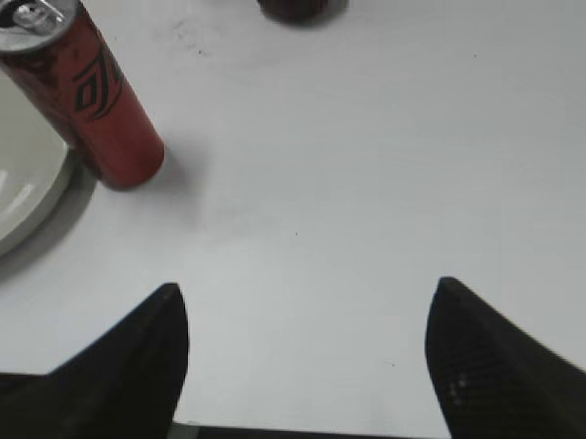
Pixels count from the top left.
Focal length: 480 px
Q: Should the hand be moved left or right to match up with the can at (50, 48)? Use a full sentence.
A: Horizontally, the can at (50, 48) is offset from the gripper to the left.
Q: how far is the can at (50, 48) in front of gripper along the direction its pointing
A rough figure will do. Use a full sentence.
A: Projected onto the approach axis, the distance from the fingertips to the can at (50, 48) comes to 0.17 metres.
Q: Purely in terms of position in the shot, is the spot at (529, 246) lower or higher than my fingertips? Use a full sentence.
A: In the shot, the spot at (529, 246) appears higher than the fingertips.
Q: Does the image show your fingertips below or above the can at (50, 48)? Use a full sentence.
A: In the image, the fingertips are below the can at (50, 48).
